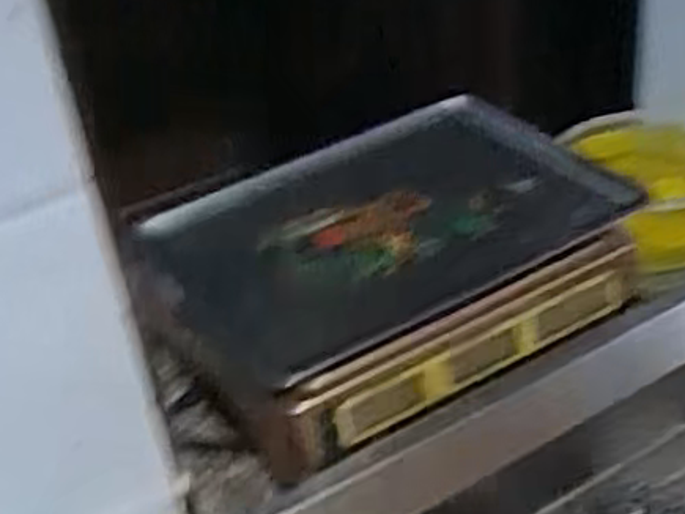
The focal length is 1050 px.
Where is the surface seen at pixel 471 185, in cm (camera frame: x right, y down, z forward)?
(10.6, -5.9, 87.3)

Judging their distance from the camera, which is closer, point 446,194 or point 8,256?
point 8,256

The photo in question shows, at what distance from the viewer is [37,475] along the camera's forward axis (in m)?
0.570

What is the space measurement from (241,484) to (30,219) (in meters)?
0.315

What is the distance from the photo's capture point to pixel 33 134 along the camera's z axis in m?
0.502

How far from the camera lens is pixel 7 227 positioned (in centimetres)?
51.4

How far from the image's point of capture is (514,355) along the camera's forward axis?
781 mm

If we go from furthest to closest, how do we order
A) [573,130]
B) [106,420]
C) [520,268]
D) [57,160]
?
1. [573,130]
2. [520,268]
3. [106,420]
4. [57,160]

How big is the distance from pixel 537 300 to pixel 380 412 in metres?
0.149

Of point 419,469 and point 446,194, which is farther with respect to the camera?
point 446,194

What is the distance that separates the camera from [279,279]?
2.651ft

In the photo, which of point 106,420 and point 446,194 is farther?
point 446,194

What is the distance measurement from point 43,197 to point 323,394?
0.866 ft

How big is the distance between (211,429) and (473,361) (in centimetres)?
20.0

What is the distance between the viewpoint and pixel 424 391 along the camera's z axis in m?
0.746

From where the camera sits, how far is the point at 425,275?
77.4 centimetres

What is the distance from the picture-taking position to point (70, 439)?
0.573 meters

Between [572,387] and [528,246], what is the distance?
4.23 inches

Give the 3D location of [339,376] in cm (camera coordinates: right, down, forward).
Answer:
(-0.2, 8.1, 71.2)

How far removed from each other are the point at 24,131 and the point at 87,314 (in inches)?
3.92

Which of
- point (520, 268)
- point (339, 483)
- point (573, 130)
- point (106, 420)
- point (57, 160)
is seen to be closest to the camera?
point (57, 160)

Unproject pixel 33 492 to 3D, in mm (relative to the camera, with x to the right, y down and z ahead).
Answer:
(-170, 130, 574)

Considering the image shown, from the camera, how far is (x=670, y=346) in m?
0.812
